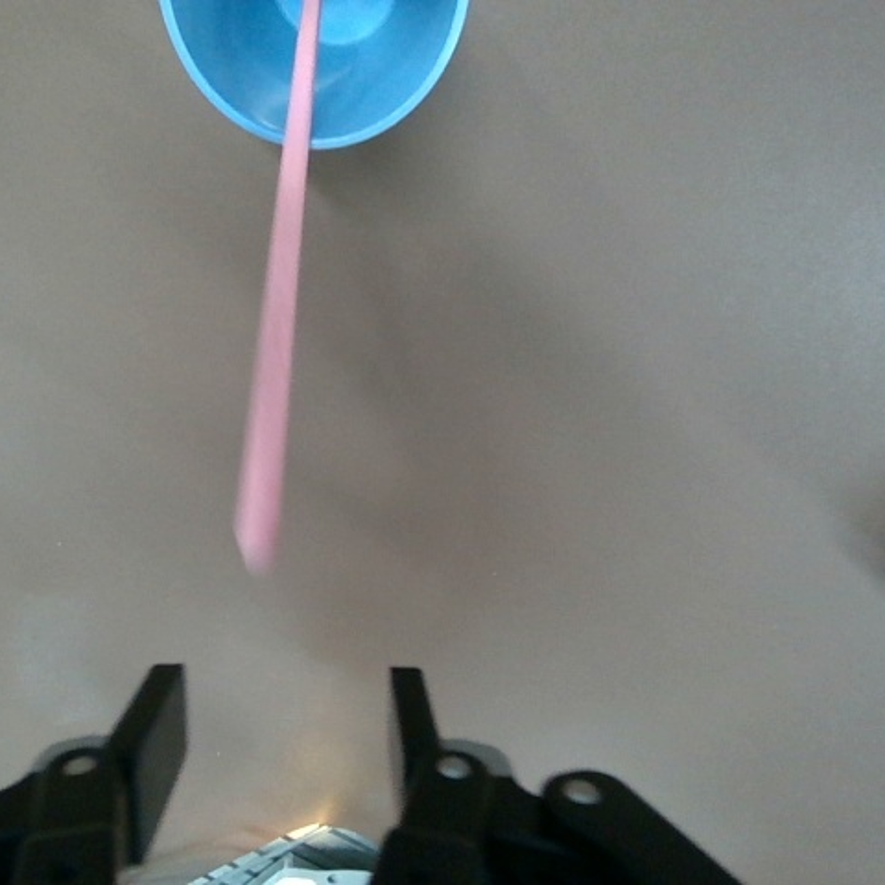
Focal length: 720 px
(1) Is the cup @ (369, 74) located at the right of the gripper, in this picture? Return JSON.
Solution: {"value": true}
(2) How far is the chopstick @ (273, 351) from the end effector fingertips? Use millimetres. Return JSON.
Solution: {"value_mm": 81}
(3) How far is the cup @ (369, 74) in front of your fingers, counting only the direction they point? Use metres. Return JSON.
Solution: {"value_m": 0.098}
